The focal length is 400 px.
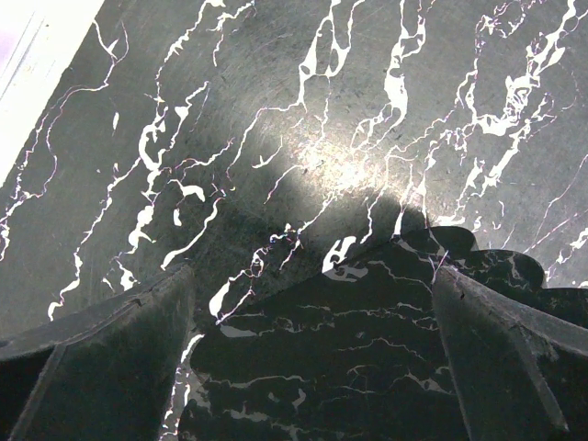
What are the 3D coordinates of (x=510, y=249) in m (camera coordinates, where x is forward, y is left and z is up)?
(0.306, -0.174, -0.023)

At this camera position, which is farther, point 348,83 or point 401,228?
point 401,228

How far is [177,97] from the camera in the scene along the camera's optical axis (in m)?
0.249

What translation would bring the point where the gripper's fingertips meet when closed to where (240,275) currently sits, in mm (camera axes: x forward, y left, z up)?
(131, 44, -19)

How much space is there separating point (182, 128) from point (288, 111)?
0.068m

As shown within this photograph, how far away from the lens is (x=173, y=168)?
0.846ft

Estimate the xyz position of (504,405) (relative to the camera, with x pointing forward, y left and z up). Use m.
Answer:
(0.094, -0.052, -0.046)

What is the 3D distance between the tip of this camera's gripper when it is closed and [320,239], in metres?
0.134

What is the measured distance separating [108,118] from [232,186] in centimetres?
8.4

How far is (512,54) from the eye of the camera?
0.892 feet

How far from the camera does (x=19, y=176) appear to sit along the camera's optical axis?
0.811ft

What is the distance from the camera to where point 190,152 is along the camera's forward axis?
258mm

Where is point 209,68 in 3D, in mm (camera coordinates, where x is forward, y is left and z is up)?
(248, 52, 93)

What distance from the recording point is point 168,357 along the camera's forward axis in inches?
4.77

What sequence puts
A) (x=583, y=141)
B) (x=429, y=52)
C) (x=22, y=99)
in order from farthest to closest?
(x=583, y=141)
(x=429, y=52)
(x=22, y=99)

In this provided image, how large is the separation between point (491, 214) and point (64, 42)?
12.11 inches

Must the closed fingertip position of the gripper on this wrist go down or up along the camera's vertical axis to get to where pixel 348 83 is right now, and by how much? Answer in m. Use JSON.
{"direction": "up", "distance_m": 0.110}

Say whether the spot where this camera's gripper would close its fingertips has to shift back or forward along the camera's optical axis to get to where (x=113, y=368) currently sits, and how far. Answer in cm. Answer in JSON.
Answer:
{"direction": "back", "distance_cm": 6.3}

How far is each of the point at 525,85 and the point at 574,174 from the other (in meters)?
0.085

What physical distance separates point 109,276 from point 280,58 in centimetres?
18.0

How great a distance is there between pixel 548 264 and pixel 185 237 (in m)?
0.288

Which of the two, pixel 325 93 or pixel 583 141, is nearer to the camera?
pixel 325 93

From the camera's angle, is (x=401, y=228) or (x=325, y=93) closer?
(x=325, y=93)

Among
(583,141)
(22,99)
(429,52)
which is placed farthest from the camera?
(583,141)

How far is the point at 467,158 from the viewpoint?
284 millimetres

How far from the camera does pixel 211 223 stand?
26.9 centimetres

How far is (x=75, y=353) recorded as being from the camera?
0.071 m
